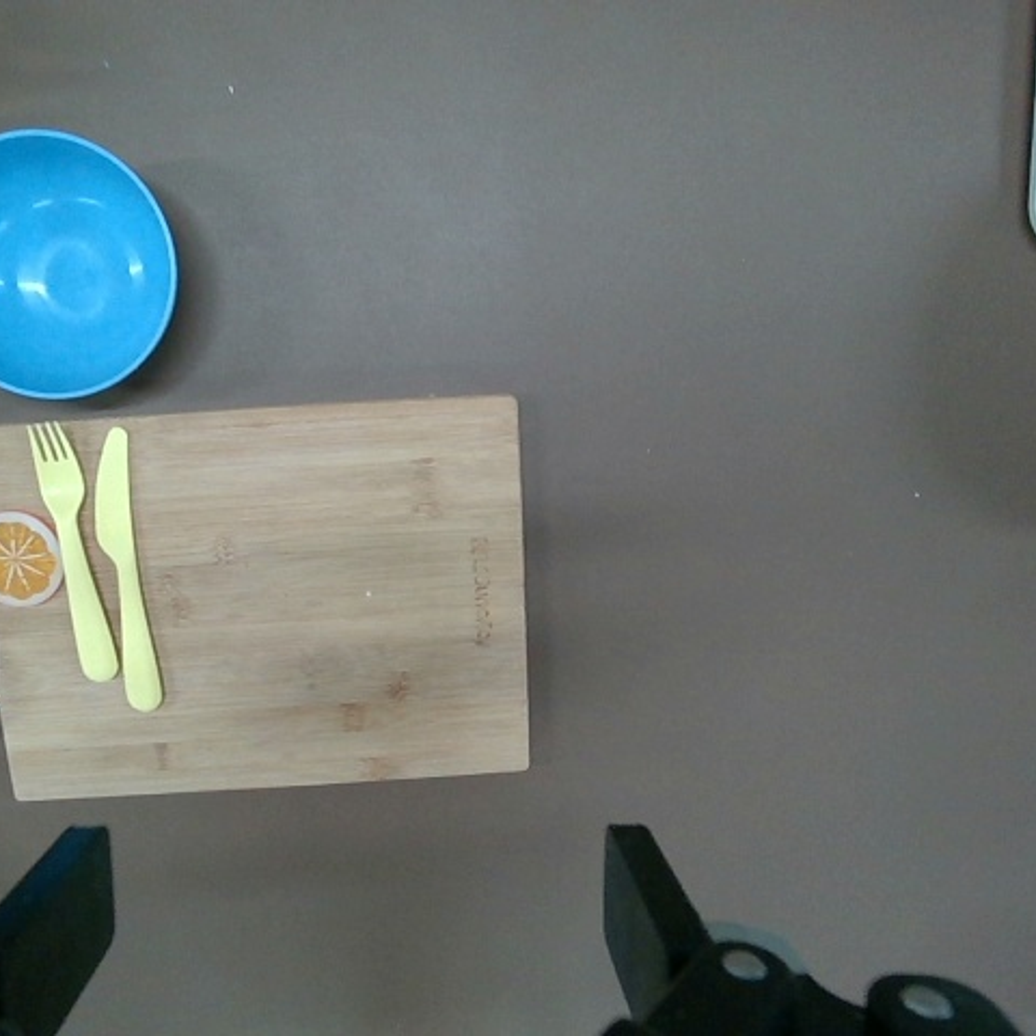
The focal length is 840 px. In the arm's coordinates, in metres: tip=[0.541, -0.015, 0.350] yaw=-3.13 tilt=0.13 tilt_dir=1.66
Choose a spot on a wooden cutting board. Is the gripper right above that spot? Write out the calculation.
Wooden cutting board: at (331, 549)
Spot straight below the gripper: (388, 506)
Error right in the picture ≈ -0.035 m
Error up in the picture ≈ -0.026 m
Picture right, in the arm's axes = (cos(yaw), sin(yaw)) = (cos(-3.13), sin(-3.13)) = (-1.000, -0.012)
Picture up, in the arm's axes = (-sin(yaw), cos(yaw)) = (0.012, -1.000)
Move = error right × picture right + error up × picture up = -0.035 × (-1.000, -0.012) + (-0.026) × (0.012, -1.000) = (0.035, 0.026) m
Goal = tip + move = (0.541, -0.015) + (0.035, 0.026) = (0.576, 0.011) m
Distance to move = √(0.035² + 0.026²) = 0.044 m
Lined up (within 0.02 m)? 0.044 ≥ 0.02, so no
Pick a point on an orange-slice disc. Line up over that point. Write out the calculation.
Orange-slice disc: at (14, 551)
Spot straight below the gripper: (388, 506)
Error right in the picture ≈ -0.223 m
Error up in the picture ≈ -0.020 m
Picture right, in the arm's axes = (cos(yaw), sin(yaw)) = (cos(-3.13), sin(-3.13)) = (-1.000, -0.012)
Picture up, in the arm's axes = (-sin(yaw), cos(yaw)) = (0.012, -1.000)
Move = error right × picture right + error up × picture up = -0.223 × (-1.000, -0.012) + (-0.020) × (0.012, -1.000) = (0.223, 0.023) m
Goal = tip + move = (0.541, -0.015) + (0.223, 0.023) = (0.764, 0.008) m
Distance to move = √(0.223² + 0.023²) = 0.224 m
Lined up before the move (within 0.02 m)? 0.224 ≥ 0.02, so no
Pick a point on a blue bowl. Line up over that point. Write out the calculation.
Blue bowl: at (44, 257)
Spot straight below the gripper: (388, 506)
Error right in the picture ≈ -0.189 m
Error up in the picture ≈ 0.146 m
Picture right, in the arm's axes = (cos(yaw), sin(yaw)) = (cos(-3.13), sin(-3.13)) = (-1.000, -0.012)
Picture up, in the arm's axes = (-sin(yaw), cos(yaw)) = (0.012, -1.000)
Move = error right × picture right + error up × picture up = -0.189 × (-1.000, -0.012) + 0.146 × (0.012, -1.000) = (0.191, -0.144) m
Goal = tip + move = (0.541, -0.015) + (0.191, -0.144) = (0.732, -0.159) m
Distance to move = √(0.191² + (-0.144)²) = 0.239 m
Lined up before the move (within 0.02 m)? 0.239 ≥ 0.02, so no
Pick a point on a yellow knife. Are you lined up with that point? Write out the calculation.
Yellow knife: at (111, 491)
Spot straight below the gripper: (388, 506)
Error right in the picture ≈ -0.163 m
Error up in the picture ≈ 0.014 m
Picture right, in the arm's axes = (cos(yaw), sin(yaw)) = (cos(-3.13), sin(-3.13)) = (-1.000, -0.012)
Picture up, in the arm's axes = (-sin(yaw), cos(yaw)) = (0.012, -1.000)
Move = error right × picture right + error up × picture up = -0.163 × (-1.000, -0.012) + 0.014 × (0.012, -1.000) = (0.163, -0.012) m
Goal = tip + move = (0.541, -0.015) + (0.163, -0.012) = (0.704, -0.027) m
Distance to move = √(0.163² + (-0.012)²) = 0.163 m
Lined up (within 0.02 m)? 0.163 ≥ 0.02, so no
